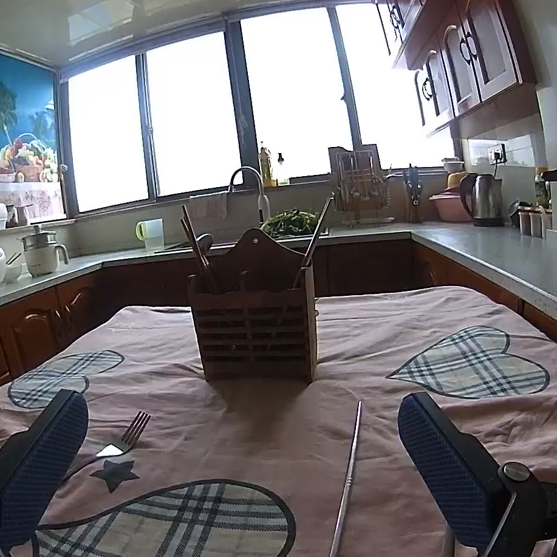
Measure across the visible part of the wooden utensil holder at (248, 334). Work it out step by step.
Actual size ≈ 14.8 cm
Edge pixels: (196, 332), (315, 323)
Apparent size = √((315 − 196)² + (332 − 323)²) = 119 px
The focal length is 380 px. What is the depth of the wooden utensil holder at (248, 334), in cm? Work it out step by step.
Distance = focal length × actual size ÷ apparent size = 380 × 14.8 ÷ 119 = 47.3 cm
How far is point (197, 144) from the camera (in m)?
2.291
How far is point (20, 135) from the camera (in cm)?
199.0
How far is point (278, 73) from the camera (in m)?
2.080
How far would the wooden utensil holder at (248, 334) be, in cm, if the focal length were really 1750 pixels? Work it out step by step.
Distance = focal length × actual size ÷ apparent size = 1750 × 14.8 ÷ 119 = 217.6 cm
